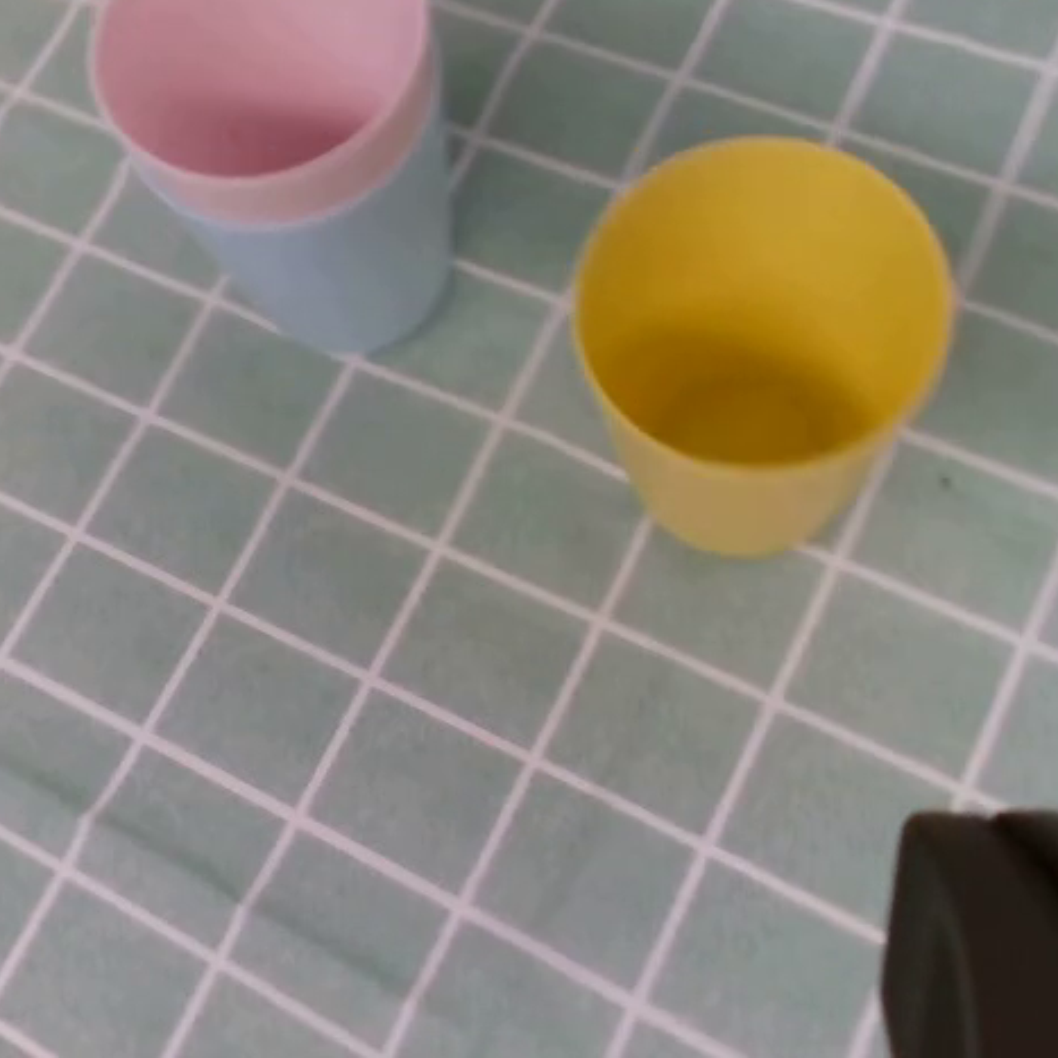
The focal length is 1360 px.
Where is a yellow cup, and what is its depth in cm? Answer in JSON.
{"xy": [764, 331], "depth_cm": 35.7}
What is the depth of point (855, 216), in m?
0.306
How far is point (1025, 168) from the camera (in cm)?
38.7
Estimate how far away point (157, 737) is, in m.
0.370
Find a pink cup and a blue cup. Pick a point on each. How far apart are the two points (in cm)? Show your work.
Pink cup: at (263, 71), depth ≈ 35.4 cm
Blue cup: at (334, 257), depth ≈ 33.7 cm
Offset across the image ≈ 5.4 cm
Depth offset = 35.4 - 33.7 = 1.7 cm
Total distance = √(offset across the image² + depth offset²) = √(5.4² + 1.7²) = 5.7 cm
